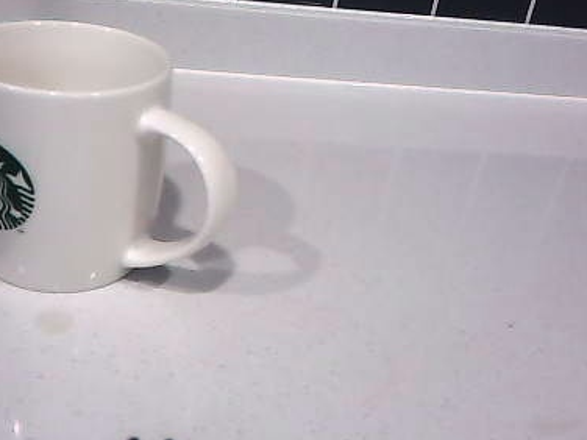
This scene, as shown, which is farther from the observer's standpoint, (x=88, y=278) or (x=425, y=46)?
(x=425, y=46)

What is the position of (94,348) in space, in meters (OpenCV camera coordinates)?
(-0.074, 0.048, 0.262)

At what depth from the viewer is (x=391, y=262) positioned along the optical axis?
0.347 meters

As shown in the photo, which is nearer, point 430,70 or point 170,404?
point 170,404

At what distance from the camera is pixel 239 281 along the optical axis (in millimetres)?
313

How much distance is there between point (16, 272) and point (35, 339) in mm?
35

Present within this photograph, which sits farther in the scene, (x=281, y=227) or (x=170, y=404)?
(x=281, y=227)

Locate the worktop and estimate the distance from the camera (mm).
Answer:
[420,336], 301 mm

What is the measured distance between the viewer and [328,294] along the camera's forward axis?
0.316 m

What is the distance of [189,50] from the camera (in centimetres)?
52.8

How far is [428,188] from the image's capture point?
424 mm

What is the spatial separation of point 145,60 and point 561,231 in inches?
9.49

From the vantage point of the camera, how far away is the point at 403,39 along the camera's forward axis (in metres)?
0.552

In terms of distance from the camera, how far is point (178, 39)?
522 millimetres

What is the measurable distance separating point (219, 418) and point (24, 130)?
4.82 inches

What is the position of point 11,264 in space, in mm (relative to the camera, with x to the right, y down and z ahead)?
(-114, 18, 280)

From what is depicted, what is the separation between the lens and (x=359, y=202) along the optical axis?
0.396 meters

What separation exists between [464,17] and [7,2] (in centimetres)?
34.6

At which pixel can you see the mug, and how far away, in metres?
(58,156), 0.254 metres
